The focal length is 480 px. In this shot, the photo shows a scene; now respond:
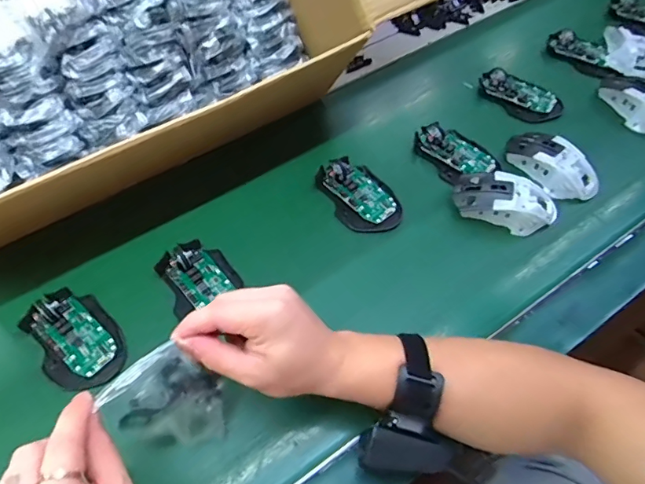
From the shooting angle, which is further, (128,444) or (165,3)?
(165,3)

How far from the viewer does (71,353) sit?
1.518 feet

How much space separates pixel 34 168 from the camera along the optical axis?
517 mm

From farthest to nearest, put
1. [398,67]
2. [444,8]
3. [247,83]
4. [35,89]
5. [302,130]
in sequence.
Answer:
1. [398,67]
2. [444,8]
3. [302,130]
4. [247,83]
5. [35,89]

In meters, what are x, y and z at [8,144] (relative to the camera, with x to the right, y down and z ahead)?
(-0.340, -0.106, 0.515)

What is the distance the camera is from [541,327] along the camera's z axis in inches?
19.29

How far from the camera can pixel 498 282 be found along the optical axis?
643mm

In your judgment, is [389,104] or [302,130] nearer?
[302,130]

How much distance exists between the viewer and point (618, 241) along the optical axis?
545 mm

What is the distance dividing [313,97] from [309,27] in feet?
0.287

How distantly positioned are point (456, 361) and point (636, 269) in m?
0.282

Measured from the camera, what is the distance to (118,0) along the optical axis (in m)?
0.554

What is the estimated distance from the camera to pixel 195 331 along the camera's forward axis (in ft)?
1.162

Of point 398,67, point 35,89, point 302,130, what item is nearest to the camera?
point 35,89

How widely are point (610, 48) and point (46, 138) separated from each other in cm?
76.0

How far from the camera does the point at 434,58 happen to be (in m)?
1.186

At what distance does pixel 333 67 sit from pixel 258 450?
42.6 centimetres

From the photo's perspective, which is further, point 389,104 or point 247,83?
point 389,104

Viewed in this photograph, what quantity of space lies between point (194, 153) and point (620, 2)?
697mm

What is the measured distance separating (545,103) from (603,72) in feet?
0.402

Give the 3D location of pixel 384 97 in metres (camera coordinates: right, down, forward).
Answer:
(0.178, -0.415, 1.363)

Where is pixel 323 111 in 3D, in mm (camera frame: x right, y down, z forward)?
(1, -185, 679)

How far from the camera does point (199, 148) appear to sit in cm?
61.6
